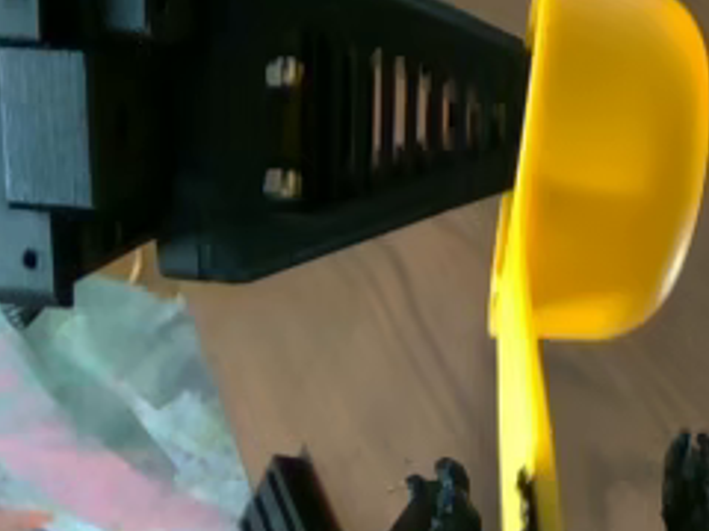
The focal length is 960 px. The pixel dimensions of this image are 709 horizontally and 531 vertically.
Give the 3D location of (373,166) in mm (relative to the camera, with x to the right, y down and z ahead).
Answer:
(4, -19, 188)

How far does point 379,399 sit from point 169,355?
19.13 inches

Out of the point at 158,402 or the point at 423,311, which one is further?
the point at 158,402

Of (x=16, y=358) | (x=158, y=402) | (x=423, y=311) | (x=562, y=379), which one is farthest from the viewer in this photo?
(x=158, y=402)

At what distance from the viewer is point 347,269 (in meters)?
0.70

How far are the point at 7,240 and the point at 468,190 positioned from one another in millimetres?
81

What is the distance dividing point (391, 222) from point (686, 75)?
0.07 metres

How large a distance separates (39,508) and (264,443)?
459mm

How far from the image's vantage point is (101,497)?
3.636 feet

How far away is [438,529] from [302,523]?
541mm

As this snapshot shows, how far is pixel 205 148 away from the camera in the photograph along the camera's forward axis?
0.18m

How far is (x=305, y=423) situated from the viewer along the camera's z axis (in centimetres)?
68.7

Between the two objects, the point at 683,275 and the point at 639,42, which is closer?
the point at 639,42

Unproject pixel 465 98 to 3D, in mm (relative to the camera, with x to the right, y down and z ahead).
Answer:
(22, -32, 183)

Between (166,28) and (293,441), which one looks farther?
(293,441)

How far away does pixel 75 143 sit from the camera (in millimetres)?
165

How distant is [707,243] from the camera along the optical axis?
0.41m

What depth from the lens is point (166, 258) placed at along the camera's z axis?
194 millimetres

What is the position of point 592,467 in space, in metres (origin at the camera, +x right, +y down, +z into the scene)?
(0.109, 0.093, 0.434)

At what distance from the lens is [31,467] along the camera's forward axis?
3.498 feet

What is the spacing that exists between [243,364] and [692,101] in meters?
0.68

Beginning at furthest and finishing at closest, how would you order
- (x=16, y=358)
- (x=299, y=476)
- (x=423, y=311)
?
1. (x=16, y=358)
2. (x=299, y=476)
3. (x=423, y=311)

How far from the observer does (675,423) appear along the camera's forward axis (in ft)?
1.30
